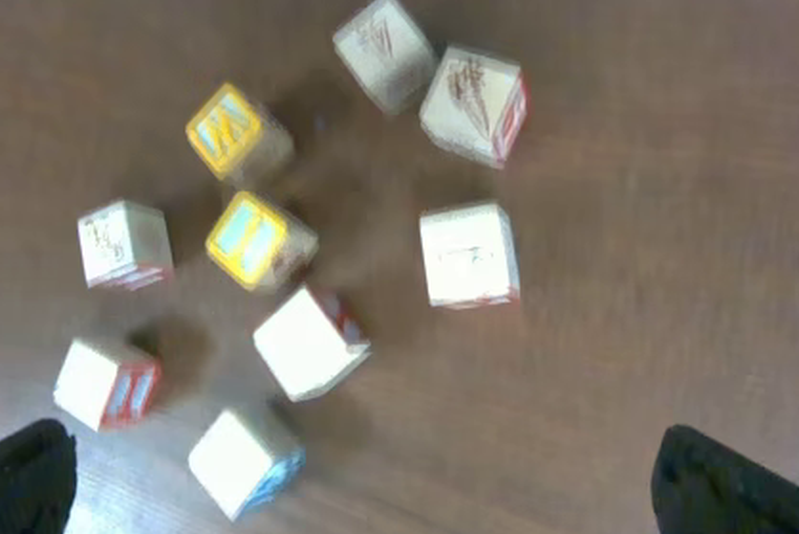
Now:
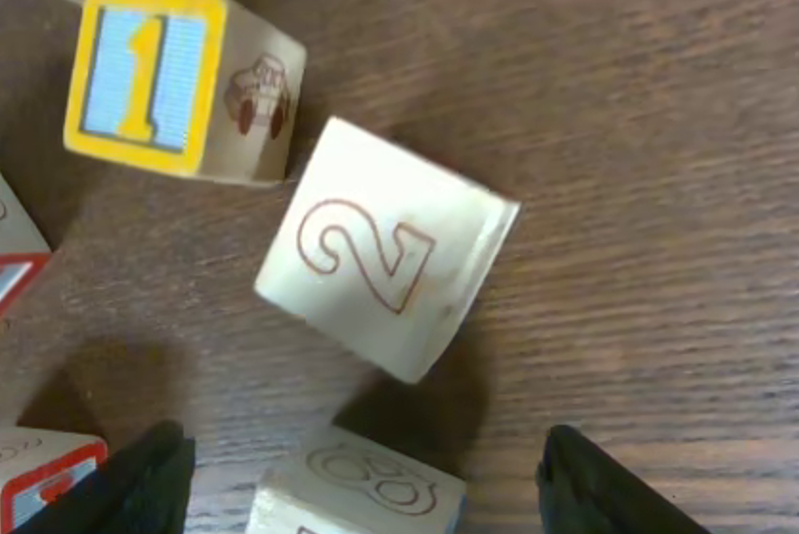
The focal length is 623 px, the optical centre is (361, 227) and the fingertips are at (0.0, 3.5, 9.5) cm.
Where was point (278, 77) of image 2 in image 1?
[298, 251]
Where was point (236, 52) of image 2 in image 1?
[284, 240]
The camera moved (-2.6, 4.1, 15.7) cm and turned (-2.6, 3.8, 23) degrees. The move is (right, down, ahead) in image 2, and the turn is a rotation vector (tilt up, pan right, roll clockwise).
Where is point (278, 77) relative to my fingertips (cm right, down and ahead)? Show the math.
Match in image 1: (298, 251)
Lens distortion: small
Corrected for the turn = (298, 251) rotated by (2.6, -3.8, -23) degrees = (266, 255)
Shift in y = 255 - 77 = 178 px
Pixels from centre = 255 - 227 = 28 px
Depth = (focal length · move down - pixels from centre · move ahead) / shift = (623 · 4.1 - 28 · 15.7) / 178 = (2554.3 - 439.6) / 178 = 2114.7 / 178 = 11.9 cm
Right of the camera = (x - centre x) · depth / focal length = (278 - 361) · 11.9 / 623 = -1.6 cm
Down from the camera = (y - centre y) · depth / focal length = (77 - 227) · 11.9 / 623 = -2.9 cm
Offset = (right, down, depth) - fingertips = (-1.6, -2.9, 11.9) - (0.0, 3.5, 9.5) = (-1.6, -6.4, 2.4) cm
Between the fingers? no
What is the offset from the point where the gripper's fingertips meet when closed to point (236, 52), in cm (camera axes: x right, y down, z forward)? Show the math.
Match in image 1: (284, 240)
Lens distortion: small
Corrected for the turn = (284, 240) rotated by (2.6, -3.8, -23) degrees = (249, 250)
Shift in y = 250 - 52 = 198 px
Pixels from centre = 250 - 227 = 23 px
Depth = (focal length · move down - pixels from centre · move ahead) / shift = (623 · 4.1 - 23 · 15.7) / 198 = (2554.3 - 361.1) / 198 = 2193.2 / 198 = 11.1 cm
Right of the camera = (x - centre x) · depth / focal length = (236 - 361) · 11.1 / 623 = -2.2 cm
Down from the camera = (y - centre y) · depth / focal length = (52 - 227) · 11.1 / 623 = -3.1 cm
Offset = (right, down, depth) - fingertips = (-2.2, -3.1, 11.1) - (0.0, 3.5, 9.5) = (-2.2, -6.6, 1.6) cm
Between the fingers? no
